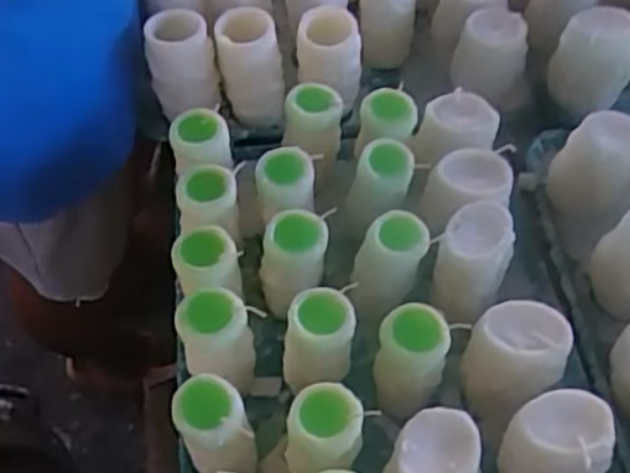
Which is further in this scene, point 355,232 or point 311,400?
point 355,232

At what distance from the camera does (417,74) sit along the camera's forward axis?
942 millimetres

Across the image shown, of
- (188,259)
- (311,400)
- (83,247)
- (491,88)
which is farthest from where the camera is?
(83,247)

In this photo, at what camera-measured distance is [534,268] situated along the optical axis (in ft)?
2.434

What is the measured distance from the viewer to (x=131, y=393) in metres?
1.484

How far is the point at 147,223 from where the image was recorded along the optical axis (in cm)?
164.4

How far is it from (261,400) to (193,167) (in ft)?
0.710

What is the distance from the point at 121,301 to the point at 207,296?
826 mm

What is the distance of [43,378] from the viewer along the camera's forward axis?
4.785ft

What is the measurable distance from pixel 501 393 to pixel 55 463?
0.907 m

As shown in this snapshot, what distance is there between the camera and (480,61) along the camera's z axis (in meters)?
0.808

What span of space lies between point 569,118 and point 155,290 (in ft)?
2.684

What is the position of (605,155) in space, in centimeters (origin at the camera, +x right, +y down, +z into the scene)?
(26.0, -7.2, 69.2)

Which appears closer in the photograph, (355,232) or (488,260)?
(488,260)

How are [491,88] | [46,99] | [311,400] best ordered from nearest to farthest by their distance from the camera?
[311,400]
[46,99]
[491,88]

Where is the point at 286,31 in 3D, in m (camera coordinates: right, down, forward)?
(-0.033, -0.236, 0.911)

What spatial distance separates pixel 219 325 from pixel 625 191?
0.389 m

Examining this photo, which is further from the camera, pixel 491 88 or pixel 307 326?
pixel 491 88

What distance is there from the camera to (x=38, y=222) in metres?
0.800

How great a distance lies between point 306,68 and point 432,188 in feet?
0.670

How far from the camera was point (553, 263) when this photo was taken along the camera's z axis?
741mm

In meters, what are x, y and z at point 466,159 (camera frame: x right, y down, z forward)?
(0.138, -0.071, 0.716)

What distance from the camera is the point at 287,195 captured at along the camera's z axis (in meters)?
0.692
